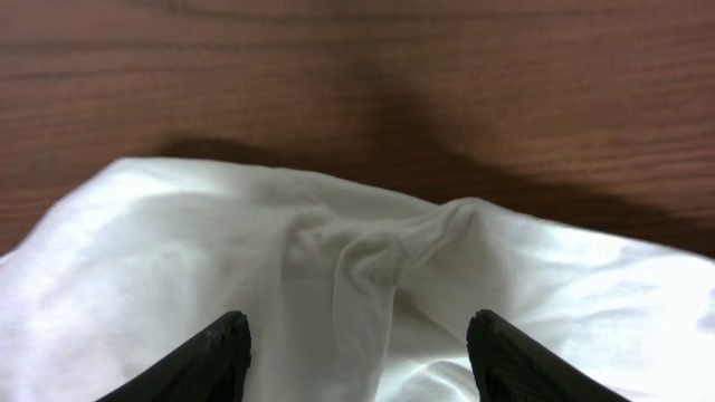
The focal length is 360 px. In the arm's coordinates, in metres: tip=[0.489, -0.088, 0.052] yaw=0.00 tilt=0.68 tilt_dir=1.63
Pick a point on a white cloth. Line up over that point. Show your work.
White cloth: pixel (359, 268)
Spot straight below the gripper: (362, 316)
Error right in the image ~ -0.002 m
Error up in the image ~ 0.017 m
Image right, in the arm's axes = (cos(yaw), sin(yaw)) = (cos(0.00), sin(0.00)) = (1.000, 0.000)
Image up, in the arm's axes = (-sin(yaw), cos(yaw)) = (0.000, 1.000)
Move = error right * image right + error up * image up = -0.002 * (1.000, 0.000) + 0.017 * (0.000, 1.000) = (-0.002, 0.017) m
New position = tip + move = (0.489, -0.088) + (-0.002, 0.017) = (0.487, -0.071) m
Length of the move = sqrt((-0.002)**2 + 0.017**2) = 0.017 m
Lined up before the move (within 0.02 m)? 0.017 < 0.02, so yes
